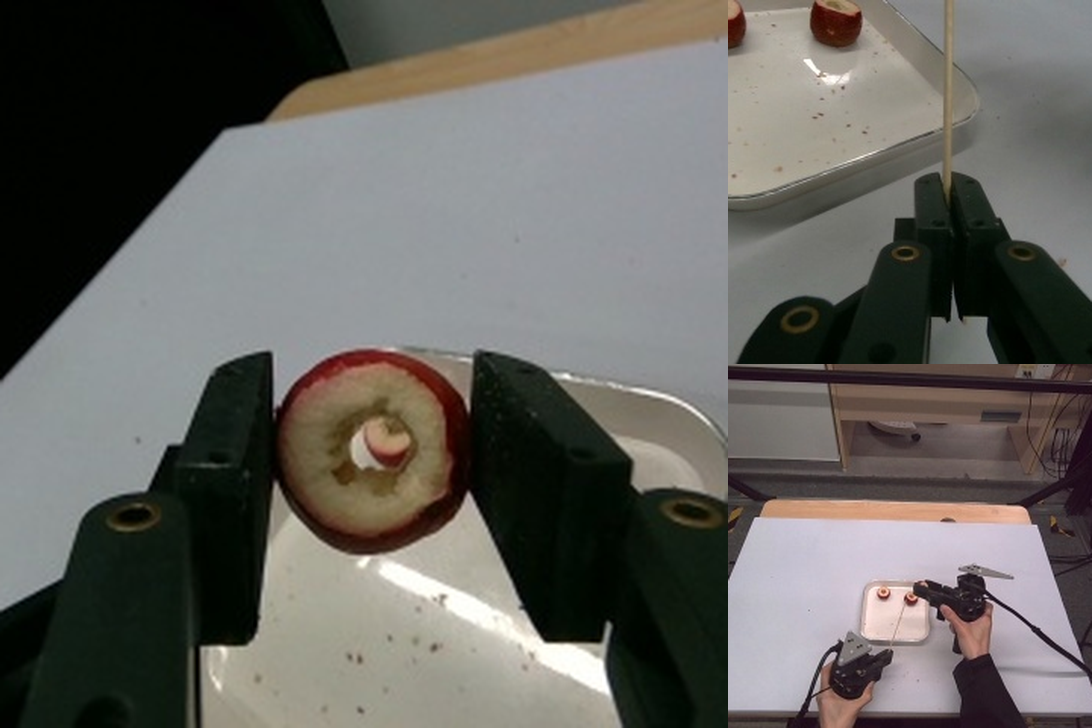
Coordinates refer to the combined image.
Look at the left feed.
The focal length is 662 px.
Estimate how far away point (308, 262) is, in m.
0.38
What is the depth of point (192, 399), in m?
0.35
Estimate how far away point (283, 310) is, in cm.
36.1
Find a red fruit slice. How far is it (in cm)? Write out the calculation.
Position in the image: (328, 492)
Opposite edges: (373, 350), (373, 547)
Span in pixels = 547 − 350 = 197 px
Actual span ≈ 2.4 cm
Distance from the camera = focal length × actual span ÷ span in pixels = 662 × 2.4 ÷ 197 = 8.1 cm
